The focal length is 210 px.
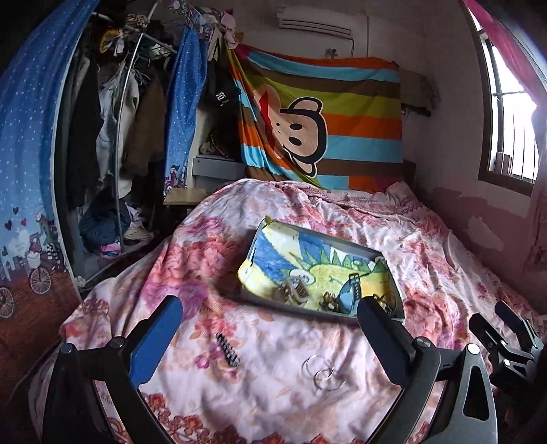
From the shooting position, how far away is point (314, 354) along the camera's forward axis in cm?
29.0

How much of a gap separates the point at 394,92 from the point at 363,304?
2.11 meters

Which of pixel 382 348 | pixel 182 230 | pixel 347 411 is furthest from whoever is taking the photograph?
pixel 182 230

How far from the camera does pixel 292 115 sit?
1.46 meters

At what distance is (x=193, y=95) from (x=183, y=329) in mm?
1172

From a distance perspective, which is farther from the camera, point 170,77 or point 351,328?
point 170,77

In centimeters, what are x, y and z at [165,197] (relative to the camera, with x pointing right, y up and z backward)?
(-56.5, 22.0, -102.0)

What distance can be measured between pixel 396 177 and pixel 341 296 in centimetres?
163.0

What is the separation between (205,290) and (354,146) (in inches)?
66.09

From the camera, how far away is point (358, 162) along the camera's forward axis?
62.16 inches

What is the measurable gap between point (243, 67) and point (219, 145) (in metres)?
0.69

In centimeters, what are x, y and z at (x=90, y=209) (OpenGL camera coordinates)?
(-102.3, 16.3, -86.6)

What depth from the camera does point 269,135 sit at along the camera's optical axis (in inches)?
55.35

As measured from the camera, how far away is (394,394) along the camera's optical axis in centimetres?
20.4

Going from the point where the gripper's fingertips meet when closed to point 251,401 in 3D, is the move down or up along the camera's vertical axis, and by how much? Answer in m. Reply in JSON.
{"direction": "down", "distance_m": 0.169}

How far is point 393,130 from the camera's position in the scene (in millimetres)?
1433

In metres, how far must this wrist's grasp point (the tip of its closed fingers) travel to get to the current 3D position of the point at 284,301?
0.25

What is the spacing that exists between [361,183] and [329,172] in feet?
0.97

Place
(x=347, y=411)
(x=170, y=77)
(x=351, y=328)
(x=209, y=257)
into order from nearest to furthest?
(x=347, y=411) → (x=351, y=328) → (x=209, y=257) → (x=170, y=77)

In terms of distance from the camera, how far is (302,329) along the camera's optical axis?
1.091ft

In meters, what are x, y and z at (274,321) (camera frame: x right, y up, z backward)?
(0.007, -0.140, -0.336)

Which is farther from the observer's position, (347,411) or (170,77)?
(170,77)

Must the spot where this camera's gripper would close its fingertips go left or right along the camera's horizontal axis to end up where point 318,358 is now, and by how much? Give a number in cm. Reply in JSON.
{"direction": "right", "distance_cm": 7.5}

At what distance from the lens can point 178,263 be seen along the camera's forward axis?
41.8 cm

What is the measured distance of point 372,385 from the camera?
0.24 metres

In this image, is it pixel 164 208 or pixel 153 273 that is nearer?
pixel 153 273

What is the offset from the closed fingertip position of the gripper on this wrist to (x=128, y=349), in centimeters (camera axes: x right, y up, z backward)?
(-5.4, -0.8, 7.2)
